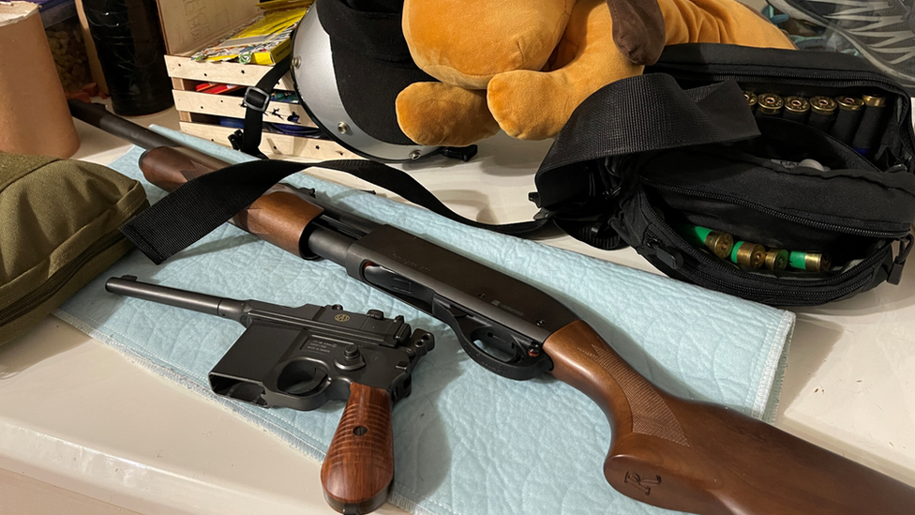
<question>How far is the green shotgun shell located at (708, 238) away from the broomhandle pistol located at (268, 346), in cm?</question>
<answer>38.0 centimetres</answer>
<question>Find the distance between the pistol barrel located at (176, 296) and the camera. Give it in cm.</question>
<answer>62.3 centimetres</answer>
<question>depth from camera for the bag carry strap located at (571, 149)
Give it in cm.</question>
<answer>62.0 centimetres</answer>
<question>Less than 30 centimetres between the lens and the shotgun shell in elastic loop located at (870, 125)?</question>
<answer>No</answer>
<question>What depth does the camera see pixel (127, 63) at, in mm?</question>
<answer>914 millimetres</answer>
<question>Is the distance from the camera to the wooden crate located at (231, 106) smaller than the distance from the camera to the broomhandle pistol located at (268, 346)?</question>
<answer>No</answer>
